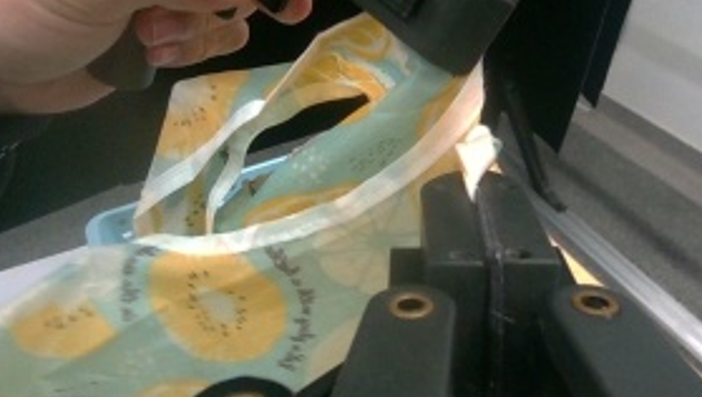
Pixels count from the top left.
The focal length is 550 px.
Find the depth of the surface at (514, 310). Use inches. roughly 3.0 inches
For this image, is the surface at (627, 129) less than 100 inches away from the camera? yes
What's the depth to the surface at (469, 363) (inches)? roughly 3.1 inches
